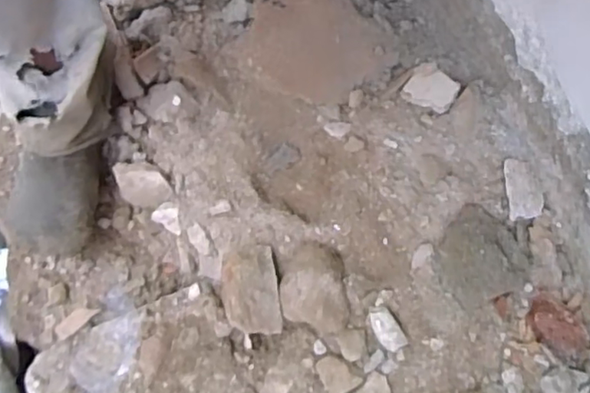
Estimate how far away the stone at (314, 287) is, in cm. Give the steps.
Edges: (317, 242), (317, 331)
True size ~ 9.2 cm
Size in pixels = 331 - 242 = 89 px
Focal length ~ 600 px
Distance = focal length * true size / size in pixels = 600 * 9.2 / 89 = 62.0 cm
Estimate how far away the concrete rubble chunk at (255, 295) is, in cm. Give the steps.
Edges: (245, 246), (255, 333)
True size ~ 9.0 cm
Size in pixels = sqrt((255 - 245)**2 + (333 - 246)**2) = 88 px
Distance = focal length * true size / size in pixels = 600 * 9.0 / 88 = 61.4 cm
